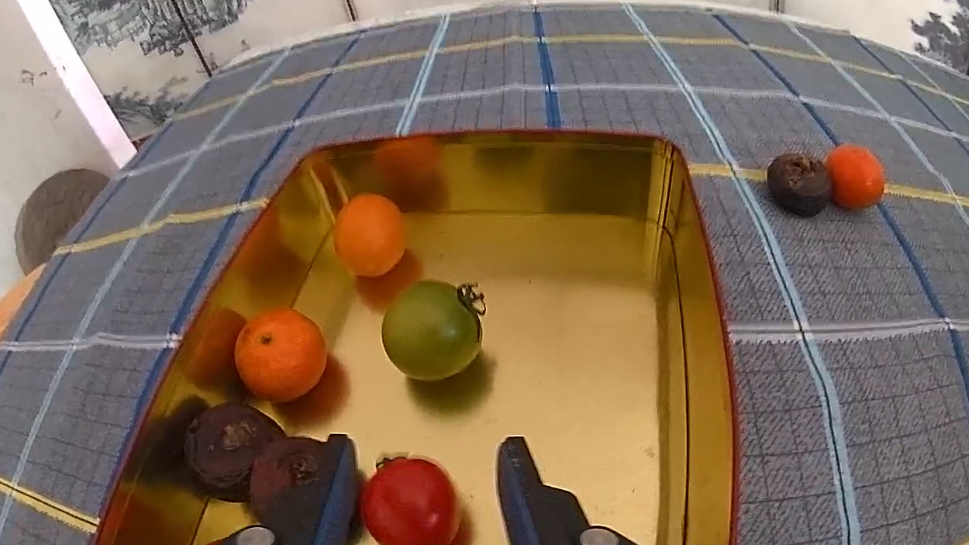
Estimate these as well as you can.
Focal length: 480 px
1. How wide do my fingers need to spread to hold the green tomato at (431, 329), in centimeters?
3.6cm
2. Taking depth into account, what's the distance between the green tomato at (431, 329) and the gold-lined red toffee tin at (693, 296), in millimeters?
93mm
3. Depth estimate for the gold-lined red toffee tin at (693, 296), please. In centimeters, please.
14.7cm
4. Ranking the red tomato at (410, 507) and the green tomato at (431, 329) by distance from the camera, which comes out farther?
the green tomato
